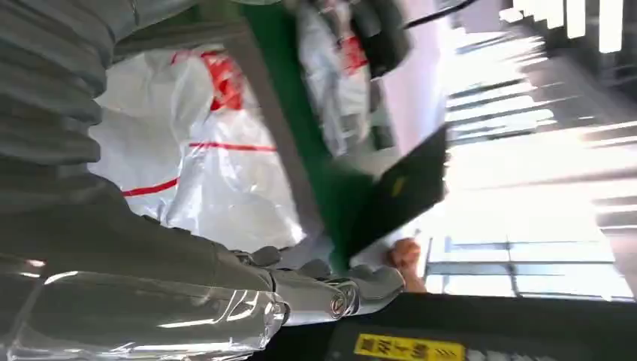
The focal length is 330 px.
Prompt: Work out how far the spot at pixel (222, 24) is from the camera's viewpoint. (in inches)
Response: 11.2 inches

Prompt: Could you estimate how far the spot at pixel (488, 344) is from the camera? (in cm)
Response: 25.2 centimeters

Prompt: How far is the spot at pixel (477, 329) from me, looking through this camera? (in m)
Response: 0.267 meters

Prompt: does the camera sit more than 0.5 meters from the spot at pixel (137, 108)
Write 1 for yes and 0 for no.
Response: 0

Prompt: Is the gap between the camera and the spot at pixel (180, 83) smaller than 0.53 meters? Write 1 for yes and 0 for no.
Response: 1

